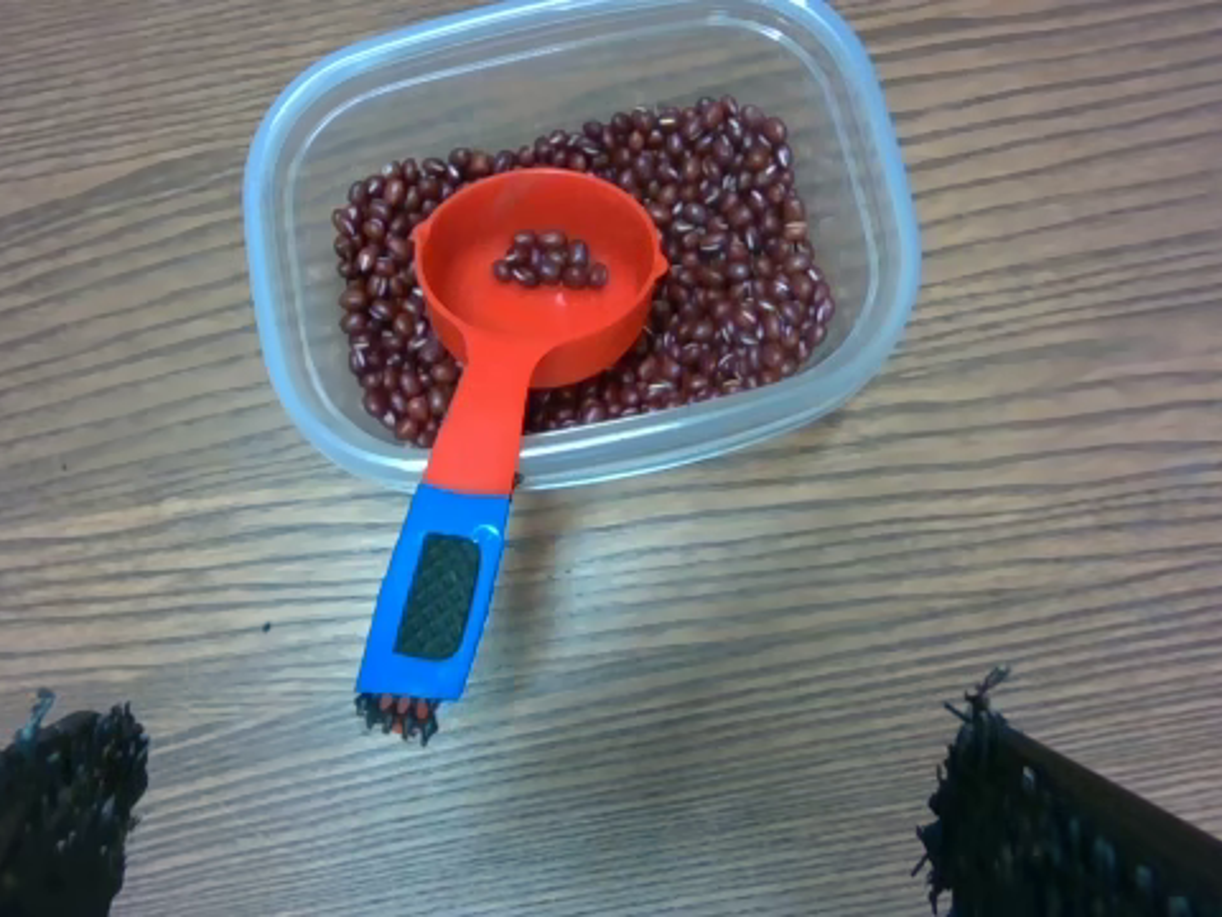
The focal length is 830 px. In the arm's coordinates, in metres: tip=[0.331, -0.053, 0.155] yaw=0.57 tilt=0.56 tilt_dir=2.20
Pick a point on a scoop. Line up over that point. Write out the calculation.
Scoop: pixel (416, 658)
Going straight down, the gripper lands at: (571, 636)
Gap right in the picture ≈ -0.030 m
Gap up in the picture ≈ 0.004 m
Picture right, in the arm's axes = (cos(yaw), sin(yaw)) = (cos(0.57), sin(0.57)) = (0.842, 0.540)
Picture up, in the arm's axes = (-sin(yaw), cos(yaw)) = (-0.540, 0.842)
Move = gap right * picture right + gap up * picture up = -0.030 * (0.842, 0.540) + 0.004 * (-0.540, 0.842) = (-0.027, -0.013) m
New position = tip + move = (0.331, -0.053) + (-0.027, -0.013) = (0.304, -0.066) m
Distance to move = sqrt((-0.027)^2 + (-0.013)^2) = 0.030 m
Lined up before the move (within 0.02 m)? 0.030 >= 0.02, so no
